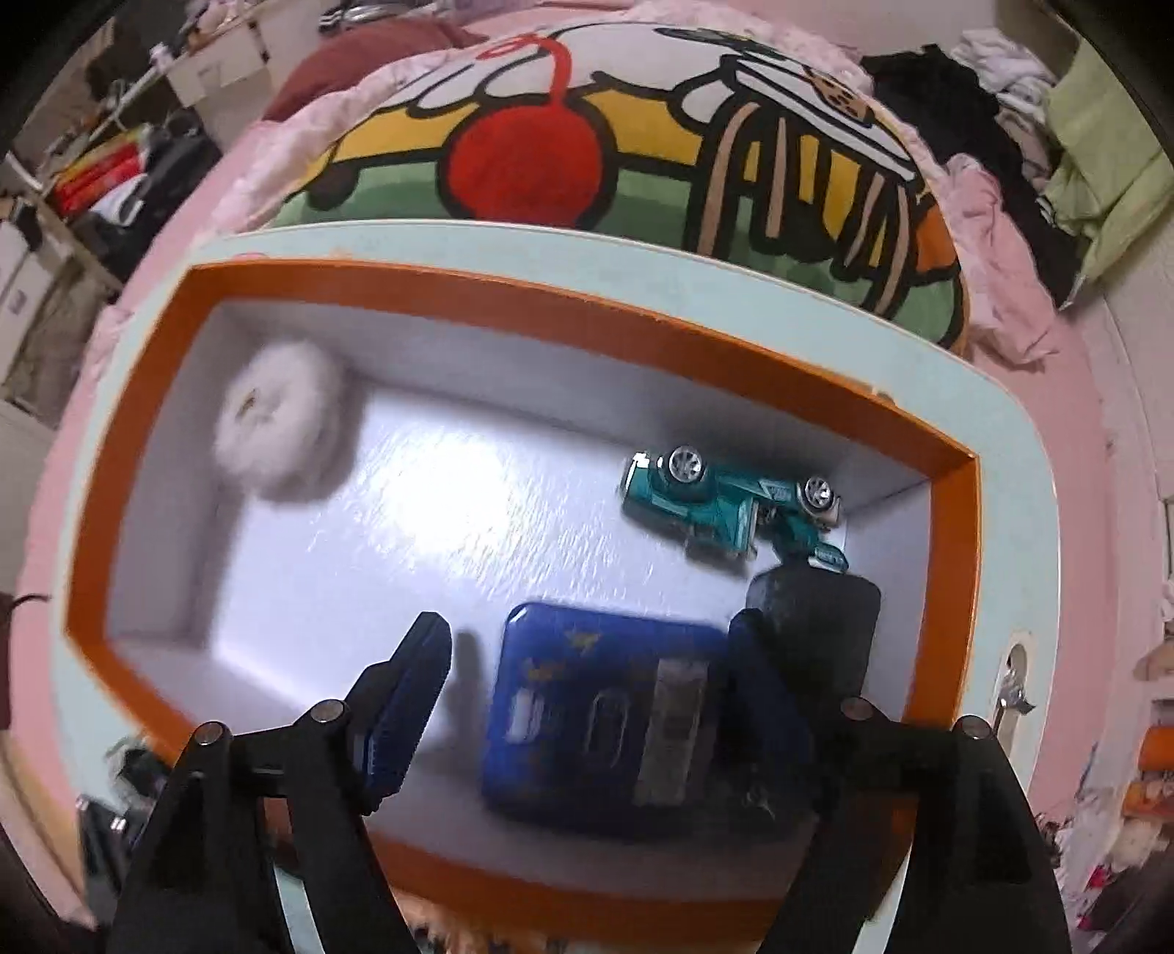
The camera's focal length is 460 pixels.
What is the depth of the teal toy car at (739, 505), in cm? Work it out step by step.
Actual size ≈ 2.4 cm
Opposite edges: (728, 553), (747, 473)
Apparent size = √((747 - 728)² + (553 - 473)²) = 82 px
Depth = focal length × actual size / apparent size = 460 × 2.4 / 82 = 13.5 cm
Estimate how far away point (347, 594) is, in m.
0.14
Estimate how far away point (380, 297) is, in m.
0.11
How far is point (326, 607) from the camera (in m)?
0.14
